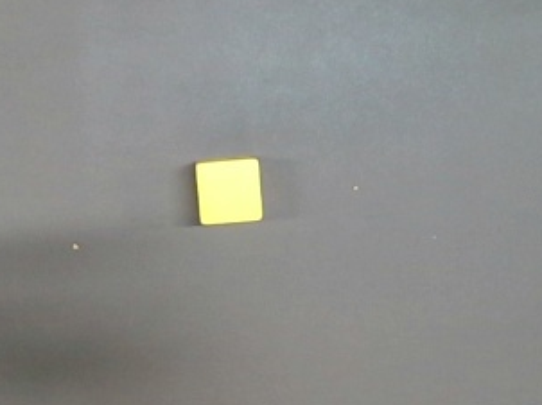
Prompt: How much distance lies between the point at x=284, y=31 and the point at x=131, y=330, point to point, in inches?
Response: roughly 11.2 inches

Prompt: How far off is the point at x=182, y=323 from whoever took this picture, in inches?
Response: roughly 23.8 inches

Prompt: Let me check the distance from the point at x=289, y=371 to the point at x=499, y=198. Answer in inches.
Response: roughly 9.2 inches

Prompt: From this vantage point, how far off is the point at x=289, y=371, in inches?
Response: roughly 24.4 inches

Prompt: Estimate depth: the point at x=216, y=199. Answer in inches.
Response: roughly 22.0 inches

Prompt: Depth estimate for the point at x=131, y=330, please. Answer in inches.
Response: roughly 23.7 inches

